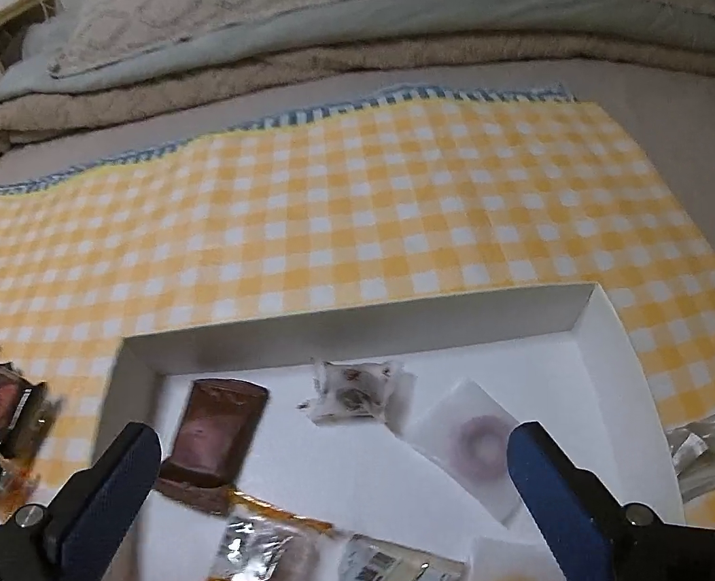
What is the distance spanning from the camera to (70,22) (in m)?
0.648

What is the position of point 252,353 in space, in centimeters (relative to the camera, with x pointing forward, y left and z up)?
(26.2, 6.7, -4.0)

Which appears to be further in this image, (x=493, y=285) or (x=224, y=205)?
(x=224, y=205)

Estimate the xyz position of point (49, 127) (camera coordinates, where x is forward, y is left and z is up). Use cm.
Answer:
(60.0, 58.2, 32.1)

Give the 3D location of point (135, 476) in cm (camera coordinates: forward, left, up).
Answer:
(8.0, 5.0, -4.2)

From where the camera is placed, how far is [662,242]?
12.01 inches

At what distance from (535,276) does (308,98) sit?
1.465 feet

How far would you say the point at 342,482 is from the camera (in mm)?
221

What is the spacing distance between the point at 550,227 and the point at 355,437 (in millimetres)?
235

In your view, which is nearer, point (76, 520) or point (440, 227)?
point (76, 520)

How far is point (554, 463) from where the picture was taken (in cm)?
7.9

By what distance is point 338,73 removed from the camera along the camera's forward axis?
62.9 cm

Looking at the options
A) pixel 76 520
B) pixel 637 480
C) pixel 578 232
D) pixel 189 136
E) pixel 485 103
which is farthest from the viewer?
pixel 189 136

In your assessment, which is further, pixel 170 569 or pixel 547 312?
pixel 547 312

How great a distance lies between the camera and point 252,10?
594 mm

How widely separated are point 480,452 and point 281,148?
36.4 centimetres

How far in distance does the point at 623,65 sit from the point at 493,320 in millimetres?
704

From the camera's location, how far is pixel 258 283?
326 millimetres

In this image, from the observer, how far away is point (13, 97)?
21.80 inches

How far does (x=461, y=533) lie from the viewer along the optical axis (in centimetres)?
19.5

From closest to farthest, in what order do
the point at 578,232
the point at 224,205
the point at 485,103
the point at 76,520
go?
the point at 76,520, the point at 578,232, the point at 224,205, the point at 485,103

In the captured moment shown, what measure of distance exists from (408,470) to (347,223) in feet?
0.690

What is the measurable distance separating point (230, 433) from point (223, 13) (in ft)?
2.271
